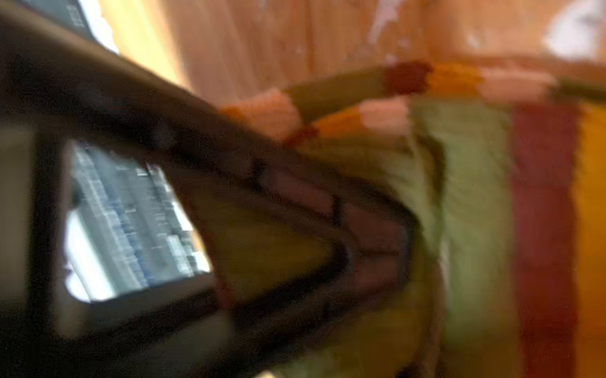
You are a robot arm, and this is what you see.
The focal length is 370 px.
Q: What's the spatial distance between the surface at (81, 244) and the surface at (138, 185) in metres?
A: 0.099 m
Q: The surface at (81, 244) is how far from the camera in metres?
A: 0.253 m
Q: In this picture, how far from the camera is the surface at (92, 1) in metres?
A: 0.143 m
Q: What's the distance from my viewpoint to the surface at (138, 185) in metres?
A: 0.180 m
Q: Between the surface at (125, 246) and the surface at (431, 36), which is nearer the lens?
A: the surface at (431, 36)
Q: How far away from the viewer does the surface at (389, 241) sit in metres?
A: 0.069 m
Q: What is the direct line distance between the surface at (431, 36) and the surface at (389, 241) in metres?
A: 0.037 m
